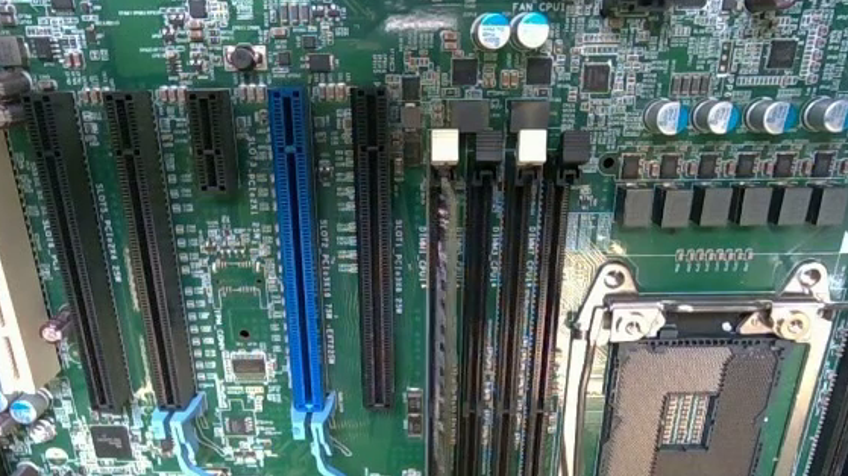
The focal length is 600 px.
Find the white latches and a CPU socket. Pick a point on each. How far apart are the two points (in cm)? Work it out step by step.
White latches: pixel (443, 146), depth ≈ 14.0 cm
CPU socket: pixel (687, 411), depth ≈ 18.5 cm
Offset in the image plane ≈ 10.7 cm
Depth offset = 18.5 - 14.0 = 4.5 cm
Distance = sqrt(offset in the image plane^2 + depth offset^2) = sqrt(10.7^2 + 4.5^2) = 11.6 cm
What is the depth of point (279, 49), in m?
0.15
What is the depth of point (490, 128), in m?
0.15
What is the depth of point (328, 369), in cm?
18.2
